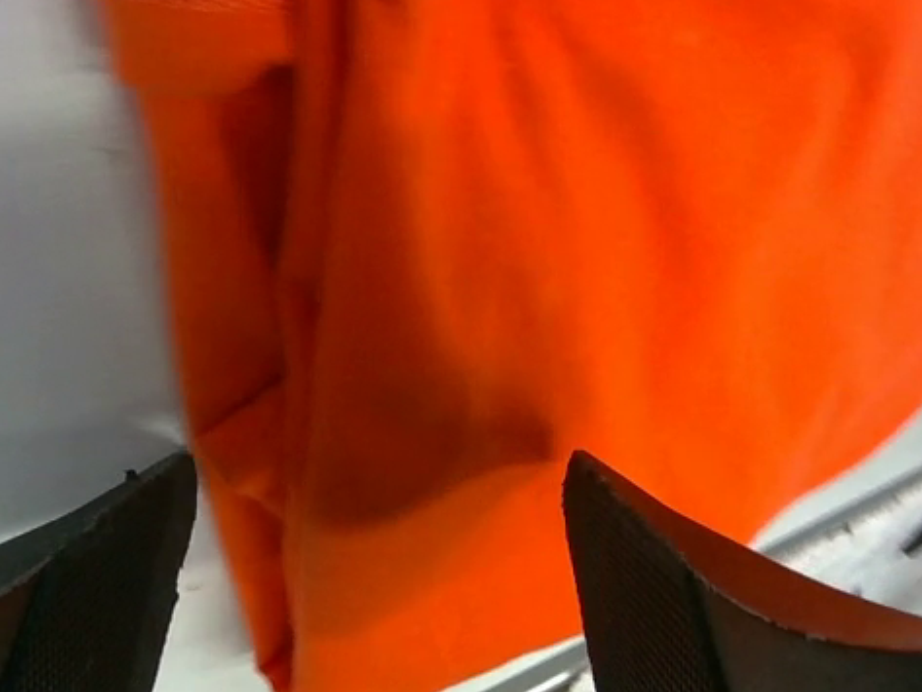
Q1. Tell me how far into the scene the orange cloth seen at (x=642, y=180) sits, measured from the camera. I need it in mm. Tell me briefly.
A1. Estimated at 123 millimeters.

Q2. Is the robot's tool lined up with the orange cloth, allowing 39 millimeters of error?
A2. No

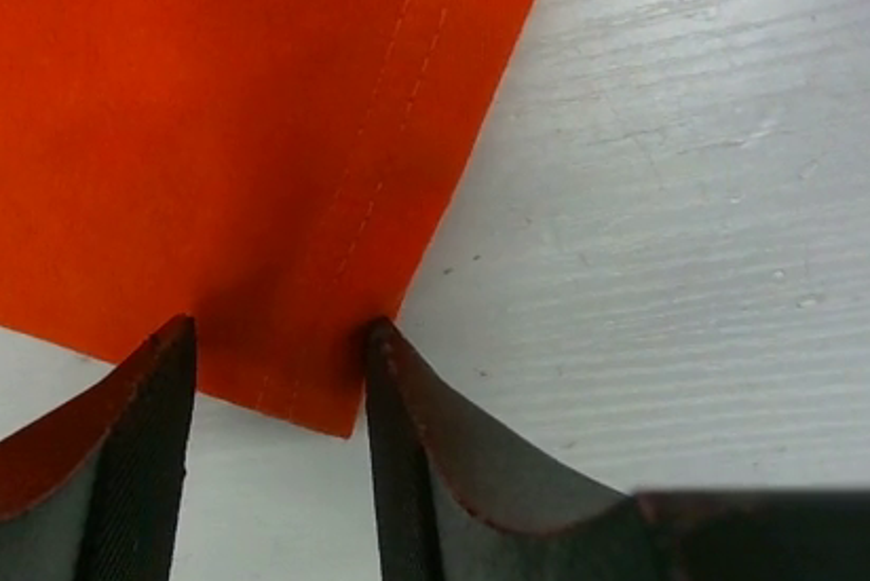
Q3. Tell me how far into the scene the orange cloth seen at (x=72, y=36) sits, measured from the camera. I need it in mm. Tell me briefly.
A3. Estimated at 129 millimeters.

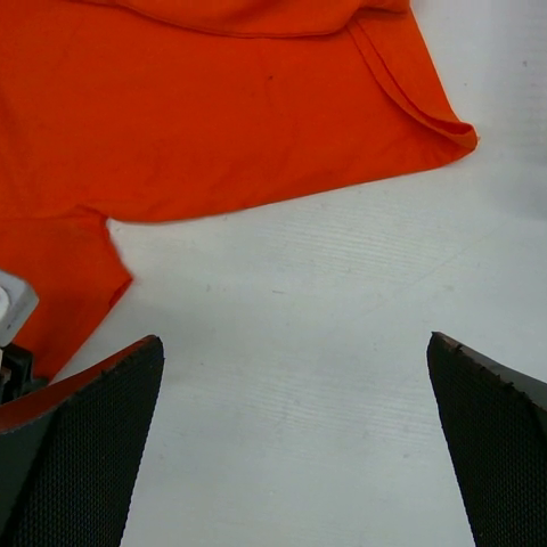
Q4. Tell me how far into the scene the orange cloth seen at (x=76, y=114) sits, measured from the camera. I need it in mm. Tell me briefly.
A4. Estimated at 416 millimeters.

